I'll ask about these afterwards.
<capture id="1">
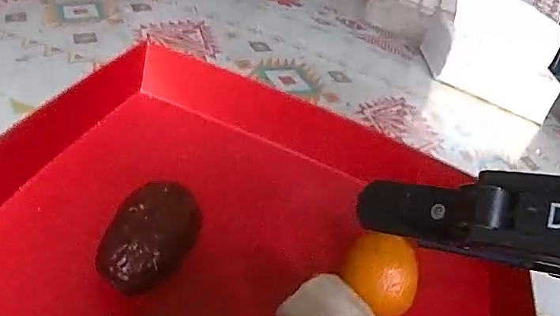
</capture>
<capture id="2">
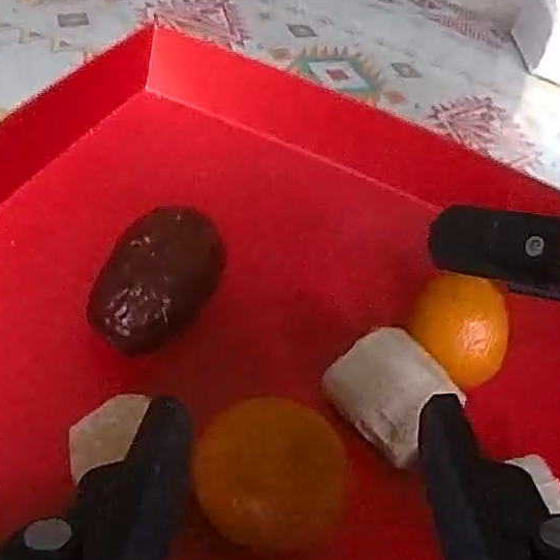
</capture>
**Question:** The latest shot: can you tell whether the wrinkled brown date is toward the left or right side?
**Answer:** Left.

